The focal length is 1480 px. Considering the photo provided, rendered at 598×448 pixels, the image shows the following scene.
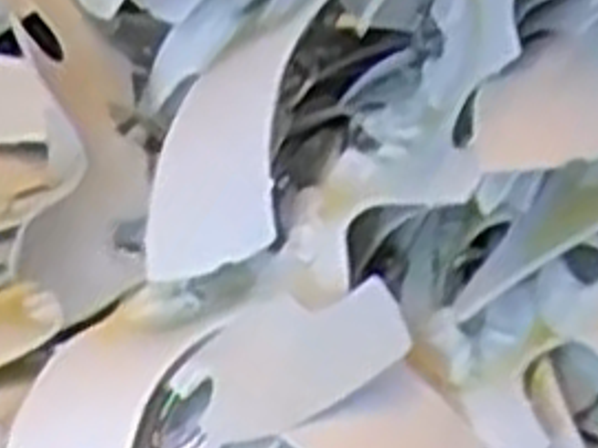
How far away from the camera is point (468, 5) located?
363 mm

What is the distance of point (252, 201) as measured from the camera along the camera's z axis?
1.227 feet

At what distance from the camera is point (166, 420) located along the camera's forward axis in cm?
39.1

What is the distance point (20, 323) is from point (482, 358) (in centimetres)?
14.2

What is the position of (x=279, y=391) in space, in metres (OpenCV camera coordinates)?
(-0.005, 0.041, 0.365)

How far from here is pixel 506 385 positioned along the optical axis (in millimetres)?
353

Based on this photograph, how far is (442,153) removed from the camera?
36.7 centimetres

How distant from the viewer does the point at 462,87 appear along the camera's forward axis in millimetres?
368

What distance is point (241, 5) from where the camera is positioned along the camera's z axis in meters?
0.425

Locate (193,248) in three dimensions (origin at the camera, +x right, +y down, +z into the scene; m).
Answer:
(-0.027, 0.006, 0.381)

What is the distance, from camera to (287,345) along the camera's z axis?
1.205 ft

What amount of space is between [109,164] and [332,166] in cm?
6.4

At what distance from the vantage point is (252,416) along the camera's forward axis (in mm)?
367

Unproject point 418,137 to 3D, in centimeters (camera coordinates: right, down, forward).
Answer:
(3.0, -2.2, 37.7)
